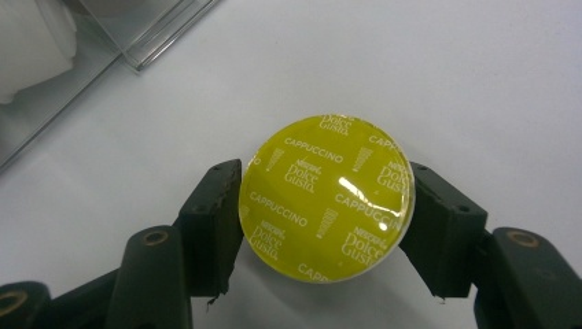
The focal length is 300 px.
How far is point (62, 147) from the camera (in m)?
0.131
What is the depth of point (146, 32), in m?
0.149
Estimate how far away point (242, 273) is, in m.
0.116
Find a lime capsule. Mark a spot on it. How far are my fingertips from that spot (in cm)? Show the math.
Where the fingertips would meet: pixel (314, 181), depth: about 11.2 cm
Lime capsule: pixel (326, 200), depth: about 8.0 cm
Ahead = object depth - fingertip depth = 8.0 - 11.2 = -3.2 cm
Right of the fingertips: about 0.1 cm
Down from the fingertips: about 0.3 cm
Distance = sqrt(ahead^2 + right^2 + down^2) = sqrt((-3.2)^2 + 0.1^2 + 0.3^2) = 3.2 cm
